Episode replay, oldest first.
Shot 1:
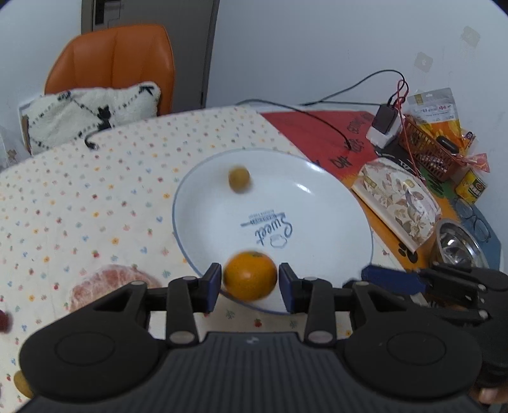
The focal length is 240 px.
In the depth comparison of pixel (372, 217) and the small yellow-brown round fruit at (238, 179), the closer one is the small yellow-brown round fruit at (238, 179).
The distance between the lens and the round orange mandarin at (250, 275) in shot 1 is 0.139 m.
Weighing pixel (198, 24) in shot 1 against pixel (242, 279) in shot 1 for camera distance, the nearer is pixel (242, 279) in shot 1.
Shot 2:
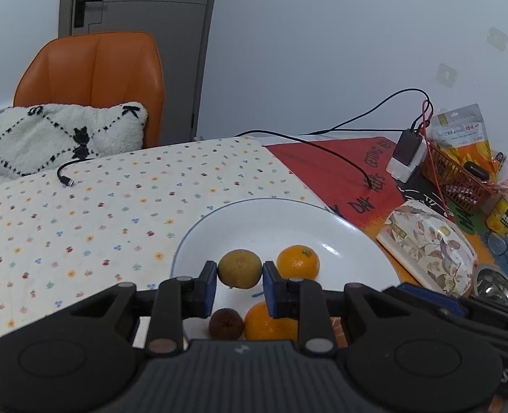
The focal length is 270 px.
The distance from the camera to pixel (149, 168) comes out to 0.351 m.
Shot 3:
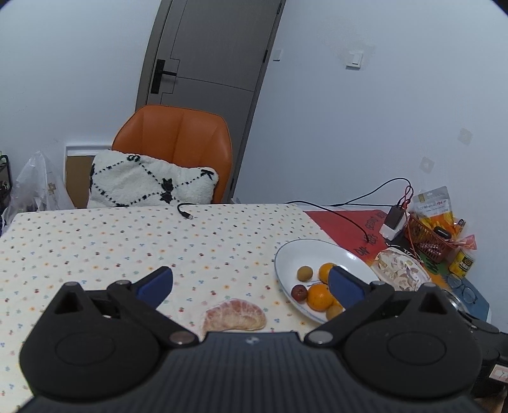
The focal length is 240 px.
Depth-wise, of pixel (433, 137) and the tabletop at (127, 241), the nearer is the tabletop at (127, 241).
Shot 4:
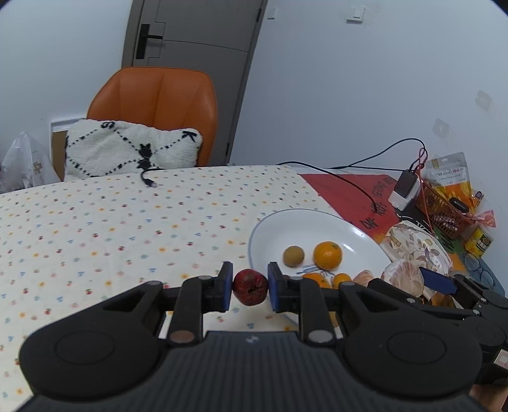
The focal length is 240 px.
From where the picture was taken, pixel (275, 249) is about 0.300 m away.
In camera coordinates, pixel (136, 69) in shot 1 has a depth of 0.596 m.
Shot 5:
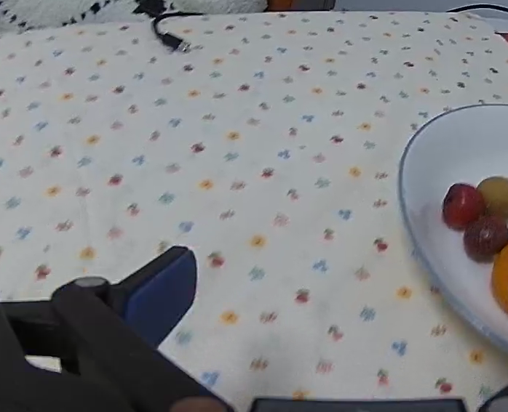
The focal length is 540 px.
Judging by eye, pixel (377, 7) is 1.597 m from the camera.
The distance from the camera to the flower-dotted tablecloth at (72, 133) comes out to 0.329 m.
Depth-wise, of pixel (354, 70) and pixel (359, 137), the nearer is pixel (359, 137).
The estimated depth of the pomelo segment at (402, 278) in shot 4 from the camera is 0.189 m.
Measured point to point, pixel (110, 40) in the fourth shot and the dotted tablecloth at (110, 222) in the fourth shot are 1.402 m apart.
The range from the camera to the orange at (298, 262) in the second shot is 0.227 m.
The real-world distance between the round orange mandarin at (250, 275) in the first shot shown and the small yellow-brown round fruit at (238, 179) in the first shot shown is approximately 0.154 m.
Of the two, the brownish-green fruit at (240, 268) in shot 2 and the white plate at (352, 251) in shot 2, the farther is the white plate.
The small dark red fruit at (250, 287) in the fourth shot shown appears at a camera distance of 0.140 m.
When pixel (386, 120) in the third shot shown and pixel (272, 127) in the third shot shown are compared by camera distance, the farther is pixel (272, 127) in the third shot shown.
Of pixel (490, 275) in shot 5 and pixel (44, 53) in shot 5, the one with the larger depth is pixel (44, 53) in shot 5.
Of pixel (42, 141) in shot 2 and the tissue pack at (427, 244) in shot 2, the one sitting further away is pixel (42, 141) in shot 2.
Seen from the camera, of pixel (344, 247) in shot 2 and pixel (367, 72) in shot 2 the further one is pixel (367, 72) in shot 2.
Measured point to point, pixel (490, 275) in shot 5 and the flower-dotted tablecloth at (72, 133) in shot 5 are 0.262 m apart.
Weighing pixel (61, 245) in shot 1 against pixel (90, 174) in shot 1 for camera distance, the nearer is pixel (61, 245) in shot 1.
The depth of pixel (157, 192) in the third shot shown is 0.767 m.
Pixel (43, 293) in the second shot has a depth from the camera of 0.176 m.
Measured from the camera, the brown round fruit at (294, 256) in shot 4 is 0.282 m away.
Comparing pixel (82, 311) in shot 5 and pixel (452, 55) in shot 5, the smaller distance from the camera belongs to pixel (82, 311) in shot 5.
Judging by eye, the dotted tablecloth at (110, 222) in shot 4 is 0.286 m from the camera.
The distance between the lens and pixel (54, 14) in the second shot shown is 0.794 m.
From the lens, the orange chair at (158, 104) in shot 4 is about 0.737 m away.
